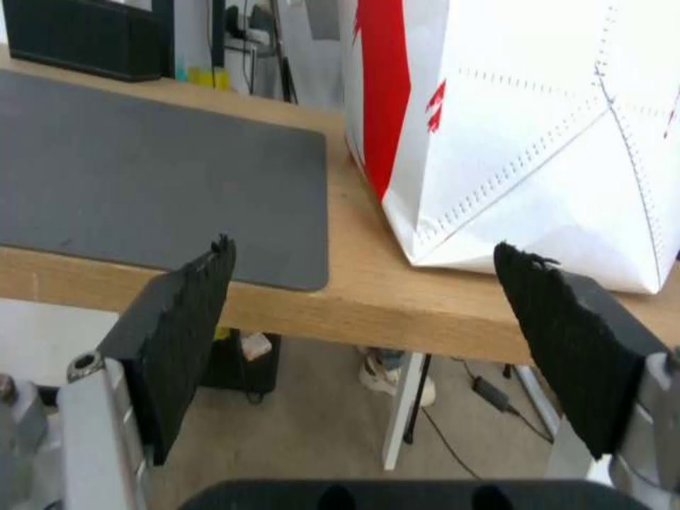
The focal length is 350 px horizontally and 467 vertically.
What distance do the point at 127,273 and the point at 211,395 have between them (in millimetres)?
1063

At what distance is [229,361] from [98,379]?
47.09 inches

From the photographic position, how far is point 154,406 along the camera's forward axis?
0.259 feet

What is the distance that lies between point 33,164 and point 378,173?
0.26 meters

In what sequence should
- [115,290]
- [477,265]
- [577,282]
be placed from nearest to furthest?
[577,282] → [115,290] → [477,265]

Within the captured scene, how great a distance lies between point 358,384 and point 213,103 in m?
0.96

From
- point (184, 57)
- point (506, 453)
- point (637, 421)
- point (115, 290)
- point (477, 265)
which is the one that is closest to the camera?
point (637, 421)

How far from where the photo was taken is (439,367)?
57.01 inches

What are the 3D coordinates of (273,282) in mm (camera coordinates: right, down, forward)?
(-36, 11, 186)

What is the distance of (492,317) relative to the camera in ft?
0.66

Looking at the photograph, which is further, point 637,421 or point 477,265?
point 477,265

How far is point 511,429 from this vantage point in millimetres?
1270

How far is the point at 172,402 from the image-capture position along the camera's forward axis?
8.7 cm

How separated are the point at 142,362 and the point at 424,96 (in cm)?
18.9

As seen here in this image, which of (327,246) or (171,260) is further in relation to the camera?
(327,246)

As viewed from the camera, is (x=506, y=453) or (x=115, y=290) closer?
(x=115, y=290)

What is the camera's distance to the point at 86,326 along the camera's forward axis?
1016 mm

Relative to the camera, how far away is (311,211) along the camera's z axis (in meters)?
0.28

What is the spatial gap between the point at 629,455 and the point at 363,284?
135 mm

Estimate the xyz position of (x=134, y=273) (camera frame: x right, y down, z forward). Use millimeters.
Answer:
(-107, 7, 179)

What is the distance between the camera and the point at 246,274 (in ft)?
0.62

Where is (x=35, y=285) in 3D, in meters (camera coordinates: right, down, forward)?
(-0.160, 0.012, 0.181)

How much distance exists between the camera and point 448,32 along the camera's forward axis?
198mm
